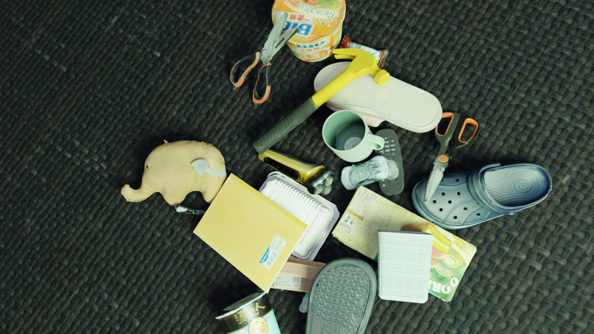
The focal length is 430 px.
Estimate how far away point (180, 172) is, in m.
0.852
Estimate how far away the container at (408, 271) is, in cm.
72.4
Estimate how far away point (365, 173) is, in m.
0.830
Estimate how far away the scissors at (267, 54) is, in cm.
88.2
